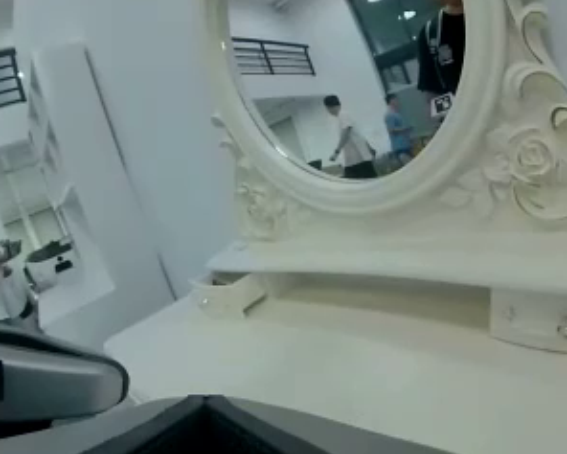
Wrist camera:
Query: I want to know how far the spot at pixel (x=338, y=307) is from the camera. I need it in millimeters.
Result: roughly 504mm
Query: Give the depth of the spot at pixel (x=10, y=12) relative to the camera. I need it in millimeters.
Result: roughly 2255mm
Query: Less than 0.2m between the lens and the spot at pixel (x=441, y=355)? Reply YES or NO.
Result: NO
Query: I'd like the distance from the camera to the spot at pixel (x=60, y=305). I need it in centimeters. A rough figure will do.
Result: roughly 107cm
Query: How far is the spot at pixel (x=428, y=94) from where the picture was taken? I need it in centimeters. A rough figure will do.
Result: roughly 41cm
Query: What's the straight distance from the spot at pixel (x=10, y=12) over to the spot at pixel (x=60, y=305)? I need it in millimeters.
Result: roughly 4151mm
